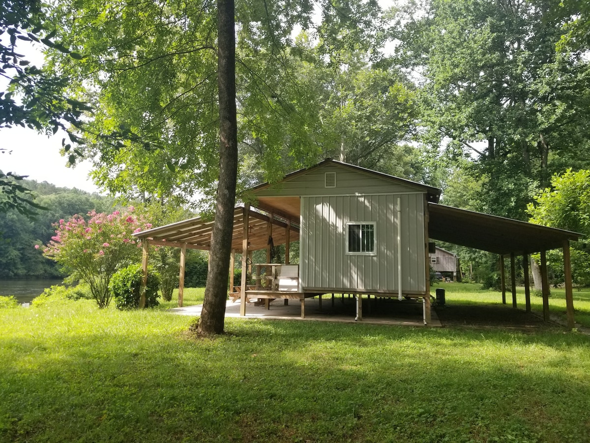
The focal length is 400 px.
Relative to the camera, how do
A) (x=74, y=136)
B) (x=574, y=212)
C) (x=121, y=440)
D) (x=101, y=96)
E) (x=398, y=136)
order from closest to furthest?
(x=74, y=136) < (x=121, y=440) < (x=101, y=96) < (x=574, y=212) < (x=398, y=136)

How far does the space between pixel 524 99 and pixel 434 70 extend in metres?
5.09

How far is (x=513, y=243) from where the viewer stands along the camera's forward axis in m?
13.5

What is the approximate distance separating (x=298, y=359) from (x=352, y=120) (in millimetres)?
20870

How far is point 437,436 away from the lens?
3902mm

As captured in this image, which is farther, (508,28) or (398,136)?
(398,136)

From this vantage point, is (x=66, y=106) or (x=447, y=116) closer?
(x=66, y=106)

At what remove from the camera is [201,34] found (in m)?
11.3

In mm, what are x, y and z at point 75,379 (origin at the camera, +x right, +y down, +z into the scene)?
(-2908, 2098, 5289)

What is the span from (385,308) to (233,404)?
12.4 m

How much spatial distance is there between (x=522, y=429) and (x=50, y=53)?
930 centimetres

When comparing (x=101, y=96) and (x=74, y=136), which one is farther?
(x=101, y=96)

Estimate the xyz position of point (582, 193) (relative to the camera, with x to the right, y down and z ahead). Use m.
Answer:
(9.73, -0.94, 13.49)

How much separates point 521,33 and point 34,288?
1317 inches

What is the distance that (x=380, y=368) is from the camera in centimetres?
615

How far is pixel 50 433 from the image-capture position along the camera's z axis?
3.79 m

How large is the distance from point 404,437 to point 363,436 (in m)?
0.40

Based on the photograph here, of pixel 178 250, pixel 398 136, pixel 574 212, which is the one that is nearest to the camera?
pixel 574 212

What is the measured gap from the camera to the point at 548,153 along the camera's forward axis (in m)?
22.6

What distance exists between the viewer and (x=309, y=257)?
1178 centimetres

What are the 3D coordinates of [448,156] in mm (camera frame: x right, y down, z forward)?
(8397, -3572, 21844)

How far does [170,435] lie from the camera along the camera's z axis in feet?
12.6

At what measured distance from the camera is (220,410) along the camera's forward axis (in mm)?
4414
